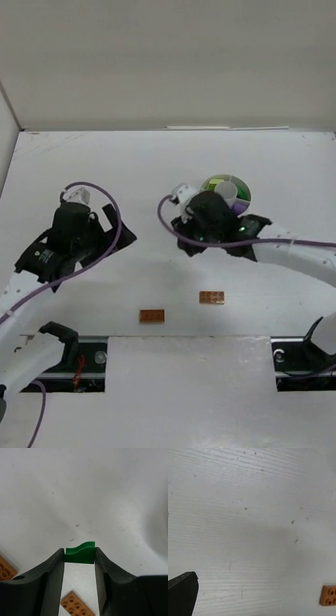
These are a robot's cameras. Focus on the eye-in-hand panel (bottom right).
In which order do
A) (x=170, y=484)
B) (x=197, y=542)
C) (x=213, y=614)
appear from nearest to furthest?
(x=170, y=484), (x=197, y=542), (x=213, y=614)

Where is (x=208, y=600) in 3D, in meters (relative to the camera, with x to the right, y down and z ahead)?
(-0.051, 0.080, 0.294)

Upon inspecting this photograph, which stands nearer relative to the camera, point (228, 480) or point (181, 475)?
point (181, 475)

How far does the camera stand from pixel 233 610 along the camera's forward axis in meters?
0.311

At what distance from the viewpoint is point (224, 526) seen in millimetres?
289

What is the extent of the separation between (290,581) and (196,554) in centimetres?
14.1

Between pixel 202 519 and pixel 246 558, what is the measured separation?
0.073 metres

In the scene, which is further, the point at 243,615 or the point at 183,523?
the point at 243,615

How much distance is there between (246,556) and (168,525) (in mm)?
96

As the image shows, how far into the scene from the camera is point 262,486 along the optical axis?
30.2 centimetres

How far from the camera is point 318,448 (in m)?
0.330

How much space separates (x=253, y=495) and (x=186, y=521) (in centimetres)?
8.2

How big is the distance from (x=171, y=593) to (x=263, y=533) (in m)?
0.202

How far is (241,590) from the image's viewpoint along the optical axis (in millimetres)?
312

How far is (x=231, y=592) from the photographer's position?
1.006 ft

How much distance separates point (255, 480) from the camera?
297 mm

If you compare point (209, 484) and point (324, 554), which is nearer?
point (209, 484)

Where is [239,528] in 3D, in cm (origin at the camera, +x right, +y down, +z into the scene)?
(-1.4, -0.4, 29.8)

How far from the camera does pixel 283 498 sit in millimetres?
318

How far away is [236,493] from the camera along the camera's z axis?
289 millimetres

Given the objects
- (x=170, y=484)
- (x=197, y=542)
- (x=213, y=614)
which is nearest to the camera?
(x=170, y=484)

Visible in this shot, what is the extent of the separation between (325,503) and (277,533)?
0.088 meters

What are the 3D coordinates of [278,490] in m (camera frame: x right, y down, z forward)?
(0.033, -0.051, 0.313)
